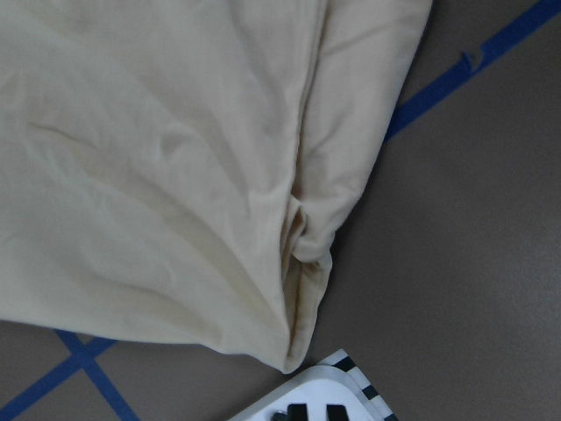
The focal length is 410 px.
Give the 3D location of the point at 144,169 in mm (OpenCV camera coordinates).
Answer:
(-75, -22, 222)

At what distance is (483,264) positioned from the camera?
0.673 feet

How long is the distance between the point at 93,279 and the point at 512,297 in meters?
0.228

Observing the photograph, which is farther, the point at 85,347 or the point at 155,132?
the point at 85,347

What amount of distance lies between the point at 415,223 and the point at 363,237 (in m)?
0.027

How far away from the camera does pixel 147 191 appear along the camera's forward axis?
22.3cm

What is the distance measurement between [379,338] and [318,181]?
0.296 feet

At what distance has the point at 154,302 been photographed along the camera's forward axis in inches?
8.93

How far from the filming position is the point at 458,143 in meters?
0.202

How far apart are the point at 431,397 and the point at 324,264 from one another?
0.092m

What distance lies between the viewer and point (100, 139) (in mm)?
226

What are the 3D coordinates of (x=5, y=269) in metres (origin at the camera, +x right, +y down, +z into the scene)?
(-0.165, 0.036, 0.242)

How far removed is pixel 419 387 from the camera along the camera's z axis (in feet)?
0.708

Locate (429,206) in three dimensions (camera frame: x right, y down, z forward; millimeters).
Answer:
(75, -1, 206)

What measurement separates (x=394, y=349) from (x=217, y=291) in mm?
99

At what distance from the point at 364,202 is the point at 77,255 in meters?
0.166

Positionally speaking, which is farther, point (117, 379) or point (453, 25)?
point (117, 379)

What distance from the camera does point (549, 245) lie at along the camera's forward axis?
20.0 cm

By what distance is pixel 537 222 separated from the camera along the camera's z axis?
0.654 feet

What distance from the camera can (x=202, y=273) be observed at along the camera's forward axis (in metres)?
0.214

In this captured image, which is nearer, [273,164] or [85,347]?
[273,164]
